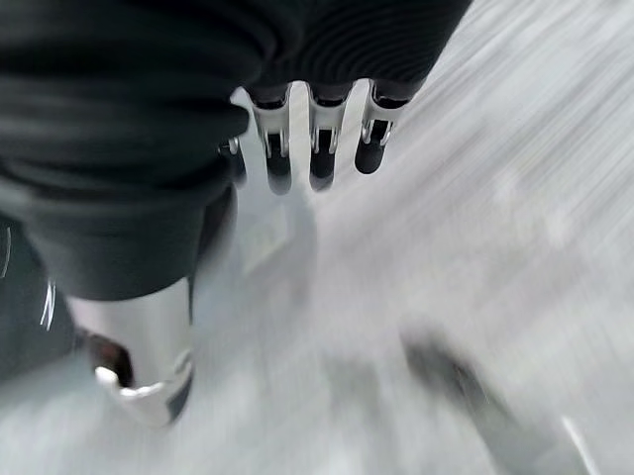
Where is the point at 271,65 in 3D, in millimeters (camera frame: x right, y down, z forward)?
(-7, -41, 70)

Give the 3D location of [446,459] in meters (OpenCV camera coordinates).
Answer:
(0.212, 0.304, 0.458)

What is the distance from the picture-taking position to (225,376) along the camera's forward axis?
1.780ft

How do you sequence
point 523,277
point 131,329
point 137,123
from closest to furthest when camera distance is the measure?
point 137,123 < point 131,329 < point 523,277

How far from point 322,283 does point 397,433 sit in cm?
25.9

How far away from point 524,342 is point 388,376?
0.690 ft

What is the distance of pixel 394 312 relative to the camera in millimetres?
522

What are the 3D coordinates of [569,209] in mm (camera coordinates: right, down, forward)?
(439, -70, 512)

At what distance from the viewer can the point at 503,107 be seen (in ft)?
1.905

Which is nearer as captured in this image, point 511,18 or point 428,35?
point 428,35

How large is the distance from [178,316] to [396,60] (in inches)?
3.35

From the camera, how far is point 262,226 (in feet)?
1.986

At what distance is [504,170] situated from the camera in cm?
54.9

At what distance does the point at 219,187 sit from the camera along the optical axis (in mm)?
80

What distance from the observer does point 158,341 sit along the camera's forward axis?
8.1cm

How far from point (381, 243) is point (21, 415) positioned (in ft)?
2.457

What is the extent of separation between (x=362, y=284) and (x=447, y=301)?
0.138 m

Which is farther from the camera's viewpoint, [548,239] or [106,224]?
[548,239]

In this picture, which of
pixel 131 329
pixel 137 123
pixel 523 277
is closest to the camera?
pixel 137 123

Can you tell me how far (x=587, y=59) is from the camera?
1.890ft

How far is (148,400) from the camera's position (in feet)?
0.298

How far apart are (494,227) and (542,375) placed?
23.6 centimetres

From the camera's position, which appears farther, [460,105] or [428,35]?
[460,105]
